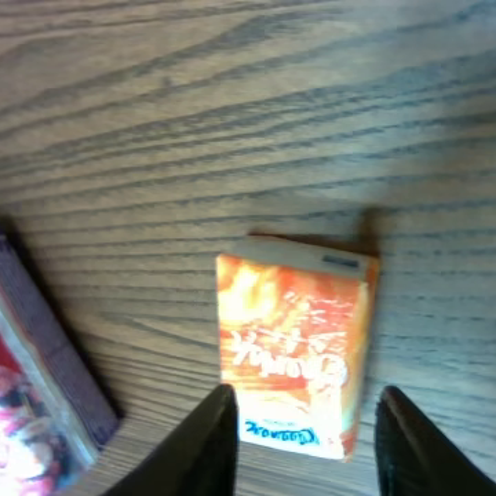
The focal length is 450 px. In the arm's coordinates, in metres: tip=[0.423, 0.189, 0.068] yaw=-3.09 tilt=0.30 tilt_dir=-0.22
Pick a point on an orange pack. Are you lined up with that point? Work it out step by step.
Orange pack: pixel (295, 287)
Going straight down, the gripper lands at: (341, 327)
Offset right in the picture ~ -0.013 m
Offset up in the picture ~ 0.011 m
Picture right, in the arm's axes = (cos(yaw), sin(yaw)) = (cos(-3.09), sin(-3.09)) = (-0.999, -0.052)
Picture up, in the arm's axes = (-sin(yaw), cos(yaw)) = (0.052, -0.999)
Move = offset right * picture right + offset up * picture up = -0.013 * (-0.999, -0.052) + 0.011 * (0.052, -0.999) = (0.014, -0.010) m
New position = tip + move = (0.423, 0.189) + (0.014, -0.010) = (0.437, 0.179) m
Distance to move = sqrt(0.014**2 + (-0.010)**2) = 0.017 m
Lined up (within 0.02 m)? 0.017 < 0.02, so yes
